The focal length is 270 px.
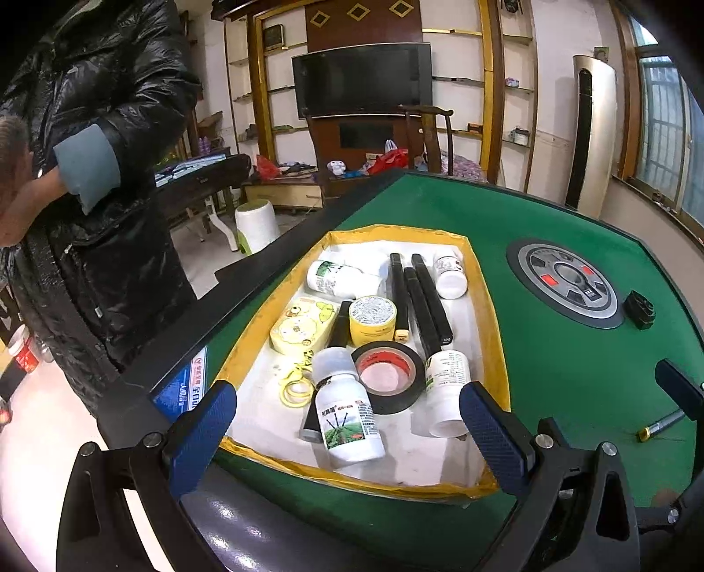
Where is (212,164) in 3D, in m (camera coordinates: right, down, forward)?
(-0.869, -0.897, 1.413)

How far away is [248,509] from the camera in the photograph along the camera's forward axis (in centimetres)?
13.0

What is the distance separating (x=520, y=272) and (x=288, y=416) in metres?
0.345

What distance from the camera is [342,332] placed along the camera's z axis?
0.789ft

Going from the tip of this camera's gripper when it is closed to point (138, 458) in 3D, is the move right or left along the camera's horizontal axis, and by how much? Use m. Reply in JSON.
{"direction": "left", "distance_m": 0.060}

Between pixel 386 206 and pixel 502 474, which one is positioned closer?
pixel 502 474

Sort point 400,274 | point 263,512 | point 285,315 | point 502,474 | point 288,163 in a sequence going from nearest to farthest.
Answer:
point 502,474 → point 263,512 → point 285,315 → point 400,274 → point 288,163

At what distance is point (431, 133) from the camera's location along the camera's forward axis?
1320 mm

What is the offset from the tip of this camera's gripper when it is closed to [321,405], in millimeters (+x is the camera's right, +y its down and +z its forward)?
(-16, 28, 30)

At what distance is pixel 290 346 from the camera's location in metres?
0.225

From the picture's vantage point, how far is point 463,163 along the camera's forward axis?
176.0 cm

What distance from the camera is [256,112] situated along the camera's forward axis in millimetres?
2252

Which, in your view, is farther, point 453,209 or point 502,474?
point 453,209

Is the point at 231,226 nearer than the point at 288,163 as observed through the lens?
Yes

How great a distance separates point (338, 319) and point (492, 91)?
231.1cm

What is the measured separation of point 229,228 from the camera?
208.4 centimetres

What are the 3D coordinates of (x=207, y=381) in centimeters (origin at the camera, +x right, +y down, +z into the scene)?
(-12.8, 7.0, 21.7)

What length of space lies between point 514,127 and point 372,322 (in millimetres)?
2344

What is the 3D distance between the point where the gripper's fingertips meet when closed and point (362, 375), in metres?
0.091

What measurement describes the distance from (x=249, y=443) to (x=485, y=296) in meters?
0.229

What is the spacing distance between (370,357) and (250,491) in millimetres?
140

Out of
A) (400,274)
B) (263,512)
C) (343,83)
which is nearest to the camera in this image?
(263,512)

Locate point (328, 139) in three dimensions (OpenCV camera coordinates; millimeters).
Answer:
(-185, -1602, 2289)

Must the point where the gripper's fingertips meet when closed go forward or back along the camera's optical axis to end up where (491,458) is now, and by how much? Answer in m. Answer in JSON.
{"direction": "back", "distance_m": 0.058}

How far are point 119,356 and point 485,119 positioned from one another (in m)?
2.492

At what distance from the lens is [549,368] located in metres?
0.206

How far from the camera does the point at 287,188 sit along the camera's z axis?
2.336m
